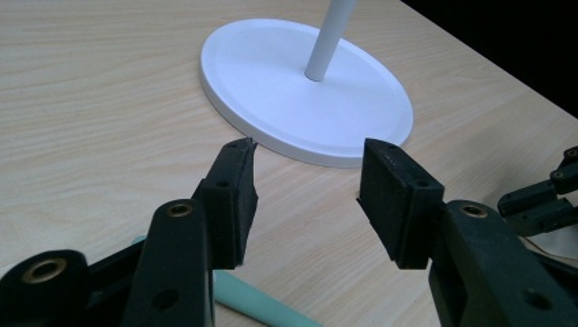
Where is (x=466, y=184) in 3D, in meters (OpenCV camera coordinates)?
(0.159, 0.019, 0.259)

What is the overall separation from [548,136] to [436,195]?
0.423m

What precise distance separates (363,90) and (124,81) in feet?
0.688

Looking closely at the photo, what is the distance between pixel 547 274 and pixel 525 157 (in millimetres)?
347

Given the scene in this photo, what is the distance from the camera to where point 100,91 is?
8.20 inches

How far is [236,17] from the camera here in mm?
339

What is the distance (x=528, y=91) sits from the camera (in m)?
0.458

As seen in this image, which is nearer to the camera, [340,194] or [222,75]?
[340,194]

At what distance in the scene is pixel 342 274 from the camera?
17.0cm

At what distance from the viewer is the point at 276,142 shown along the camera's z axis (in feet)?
0.699

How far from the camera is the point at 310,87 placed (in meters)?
0.267

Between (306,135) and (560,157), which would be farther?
(560,157)

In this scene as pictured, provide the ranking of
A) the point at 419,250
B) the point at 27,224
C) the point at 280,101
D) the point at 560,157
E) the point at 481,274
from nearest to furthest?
the point at 481,274
the point at 419,250
the point at 27,224
the point at 280,101
the point at 560,157

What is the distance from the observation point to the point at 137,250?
0.231ft

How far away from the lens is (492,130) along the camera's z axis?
34.1 cm

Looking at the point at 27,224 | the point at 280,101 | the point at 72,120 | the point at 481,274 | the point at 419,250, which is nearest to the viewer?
the point at 481,274

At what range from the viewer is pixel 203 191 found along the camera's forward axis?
0.078 m

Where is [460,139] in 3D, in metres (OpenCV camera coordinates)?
(0.180, -0.024, 0.306)

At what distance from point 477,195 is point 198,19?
0.321m

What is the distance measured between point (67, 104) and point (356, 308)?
22.0 cm

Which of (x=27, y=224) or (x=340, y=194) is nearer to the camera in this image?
(x=27, y=224)

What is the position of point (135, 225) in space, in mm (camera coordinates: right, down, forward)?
(-80, 33, 155)

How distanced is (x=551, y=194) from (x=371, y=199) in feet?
0.681
